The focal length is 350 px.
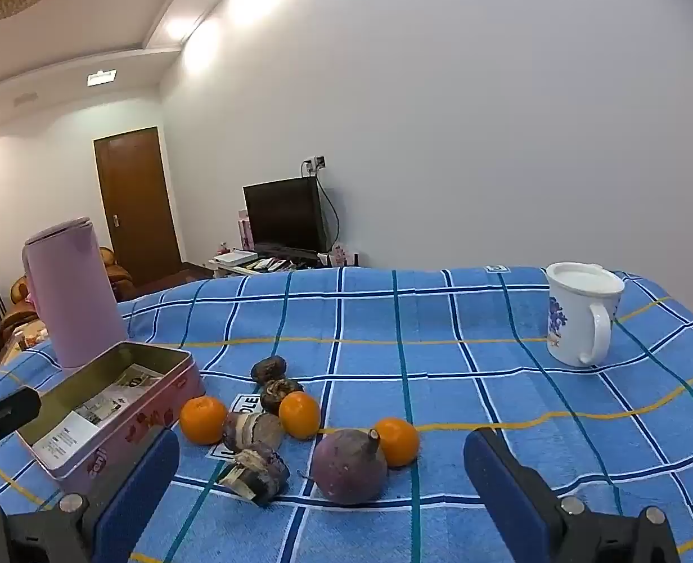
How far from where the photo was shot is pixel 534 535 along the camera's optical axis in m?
0.05

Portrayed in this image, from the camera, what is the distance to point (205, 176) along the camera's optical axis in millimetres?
3139

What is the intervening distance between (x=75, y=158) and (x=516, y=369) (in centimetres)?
472.9

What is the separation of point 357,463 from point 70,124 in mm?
4853

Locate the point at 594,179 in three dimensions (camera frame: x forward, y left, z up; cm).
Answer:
(95.9, -87.9, 39.5)

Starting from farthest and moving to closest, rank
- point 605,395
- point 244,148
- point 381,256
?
1. point 244,148
2. point 381,256
3. point 605,395

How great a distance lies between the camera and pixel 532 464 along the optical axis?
0.679 feet

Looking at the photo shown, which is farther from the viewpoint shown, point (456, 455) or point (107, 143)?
point (107, 143)

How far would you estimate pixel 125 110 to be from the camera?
11.187 ft

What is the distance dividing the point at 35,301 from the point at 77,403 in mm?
277

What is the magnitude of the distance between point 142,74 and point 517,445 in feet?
15.83

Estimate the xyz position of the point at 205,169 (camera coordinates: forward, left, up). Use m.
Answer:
(3.102, 1.366, 1.156)

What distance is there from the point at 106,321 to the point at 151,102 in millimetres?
4606

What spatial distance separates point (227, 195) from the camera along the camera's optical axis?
289.4cm

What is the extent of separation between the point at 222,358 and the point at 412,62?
1512mm

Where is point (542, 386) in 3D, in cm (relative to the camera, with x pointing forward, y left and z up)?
(28.7, -19.4, -9.5)

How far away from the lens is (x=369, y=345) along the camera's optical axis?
411 mm

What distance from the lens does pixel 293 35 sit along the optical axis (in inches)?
69.26

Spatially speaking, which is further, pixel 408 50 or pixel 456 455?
pixel 408 50

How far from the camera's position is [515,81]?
3.453 feet

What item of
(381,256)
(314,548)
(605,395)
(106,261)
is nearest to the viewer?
(314,548)

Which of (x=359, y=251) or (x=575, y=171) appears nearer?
(x=575, y=171)

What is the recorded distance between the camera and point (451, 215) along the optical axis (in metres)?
1.46
